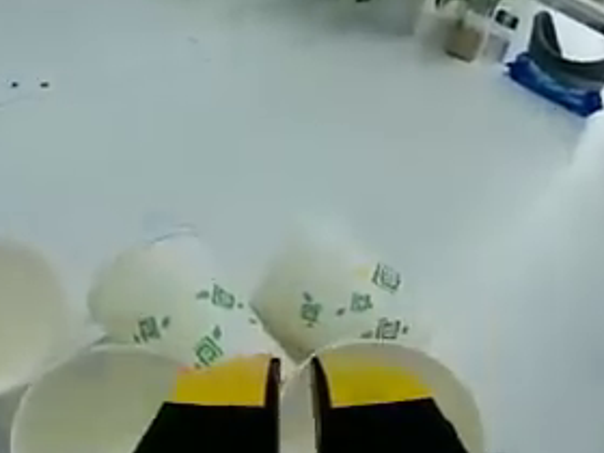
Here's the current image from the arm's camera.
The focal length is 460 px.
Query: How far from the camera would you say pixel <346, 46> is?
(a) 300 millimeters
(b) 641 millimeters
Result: b
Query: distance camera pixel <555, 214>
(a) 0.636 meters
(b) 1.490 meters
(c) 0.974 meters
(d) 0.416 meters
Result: d
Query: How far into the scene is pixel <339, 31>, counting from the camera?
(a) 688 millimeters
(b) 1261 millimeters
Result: a
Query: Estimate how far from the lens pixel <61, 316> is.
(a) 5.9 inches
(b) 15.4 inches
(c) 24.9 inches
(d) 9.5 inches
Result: a
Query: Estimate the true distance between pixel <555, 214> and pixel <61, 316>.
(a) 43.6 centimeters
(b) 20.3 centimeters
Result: a
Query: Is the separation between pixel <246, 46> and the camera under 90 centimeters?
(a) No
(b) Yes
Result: b
